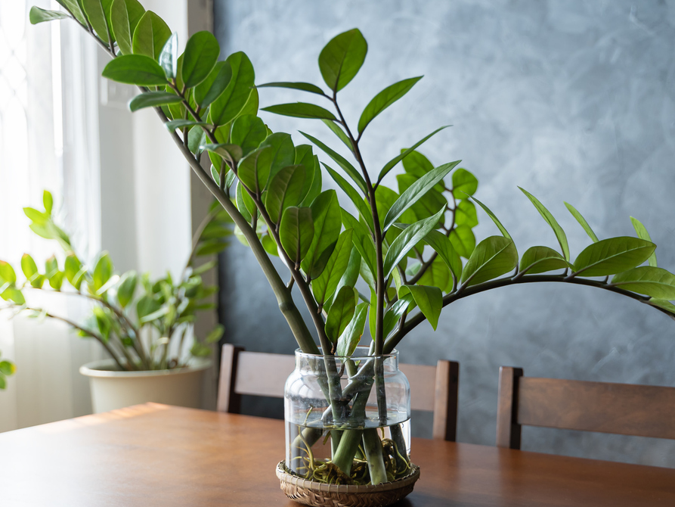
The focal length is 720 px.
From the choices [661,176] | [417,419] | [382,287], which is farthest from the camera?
[417,419]

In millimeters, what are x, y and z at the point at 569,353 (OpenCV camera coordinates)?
(659, 283, 2079)

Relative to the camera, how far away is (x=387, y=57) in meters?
2.33

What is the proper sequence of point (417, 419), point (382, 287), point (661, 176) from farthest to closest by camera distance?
1. point (417, 419)
2. point (661, 176)
3. point (382, 287)

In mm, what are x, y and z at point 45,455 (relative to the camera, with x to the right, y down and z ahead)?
(-431, 299, 1060)

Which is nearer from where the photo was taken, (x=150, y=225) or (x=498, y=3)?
(x=498, y=3)

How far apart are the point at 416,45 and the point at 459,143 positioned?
1.15 ft

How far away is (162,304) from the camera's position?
2.22 metres

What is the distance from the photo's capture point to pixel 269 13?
2.55m

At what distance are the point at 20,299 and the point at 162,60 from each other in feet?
4.31

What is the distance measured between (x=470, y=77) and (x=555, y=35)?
267 millimetres

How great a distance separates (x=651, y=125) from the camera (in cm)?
196

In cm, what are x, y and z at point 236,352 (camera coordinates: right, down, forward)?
(-21, 20, 148)

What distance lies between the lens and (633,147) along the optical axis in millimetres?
1984

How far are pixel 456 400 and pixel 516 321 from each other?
969 millimetres

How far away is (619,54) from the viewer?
6.53 ft

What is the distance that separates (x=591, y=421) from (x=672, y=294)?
0.44 m

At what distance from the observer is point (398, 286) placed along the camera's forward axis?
0.87 m

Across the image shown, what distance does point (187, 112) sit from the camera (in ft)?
2.60

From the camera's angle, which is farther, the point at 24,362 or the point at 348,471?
the point at 24,362

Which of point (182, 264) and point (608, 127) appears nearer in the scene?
point (608, 127)

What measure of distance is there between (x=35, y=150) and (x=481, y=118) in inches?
53.4

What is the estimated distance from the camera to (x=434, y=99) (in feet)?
7.40
